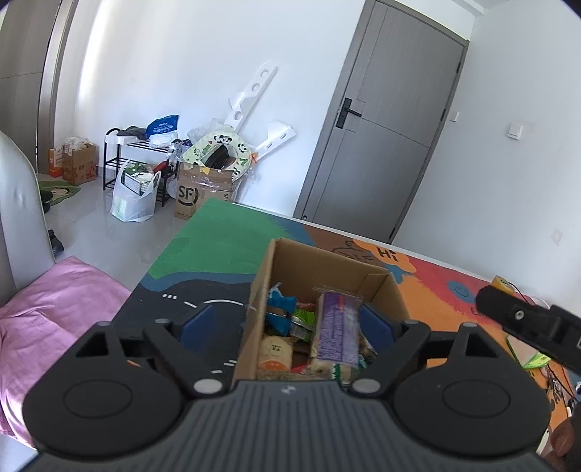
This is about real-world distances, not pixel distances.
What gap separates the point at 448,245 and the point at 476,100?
100.2cm

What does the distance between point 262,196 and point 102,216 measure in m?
1.210

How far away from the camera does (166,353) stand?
0.235 ft

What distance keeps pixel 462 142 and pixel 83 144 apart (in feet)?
9.564

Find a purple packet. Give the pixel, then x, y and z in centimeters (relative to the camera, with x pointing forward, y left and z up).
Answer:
(336,327), at (26.2, -4.9, -8.5)

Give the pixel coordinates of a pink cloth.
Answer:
(55, 301)

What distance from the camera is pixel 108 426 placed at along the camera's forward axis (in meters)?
0.038

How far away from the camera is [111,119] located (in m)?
1.734

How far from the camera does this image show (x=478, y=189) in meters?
1.221

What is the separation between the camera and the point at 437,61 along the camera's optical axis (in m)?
1.439

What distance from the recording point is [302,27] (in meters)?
1.412

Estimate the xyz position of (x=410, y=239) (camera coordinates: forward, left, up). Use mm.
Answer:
(1896, -928, 29)

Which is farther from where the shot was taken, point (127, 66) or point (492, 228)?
point (127, 66)

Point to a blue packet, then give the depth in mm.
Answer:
(281,305), 277 mm

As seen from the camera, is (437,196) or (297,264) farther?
(437,196)

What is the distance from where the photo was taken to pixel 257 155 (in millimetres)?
1735

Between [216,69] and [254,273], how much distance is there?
5.845 feet

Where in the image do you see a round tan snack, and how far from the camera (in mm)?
[276, 352], 244 mm

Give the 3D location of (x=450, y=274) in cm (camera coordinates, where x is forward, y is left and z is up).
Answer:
(61.8, -42.9, -8.2)

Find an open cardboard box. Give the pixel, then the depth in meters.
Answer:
(327, 269), 0.320 meters

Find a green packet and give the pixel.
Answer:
[534,359]

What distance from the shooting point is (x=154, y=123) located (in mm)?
1627

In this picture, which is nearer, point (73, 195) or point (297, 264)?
point (297, 264)
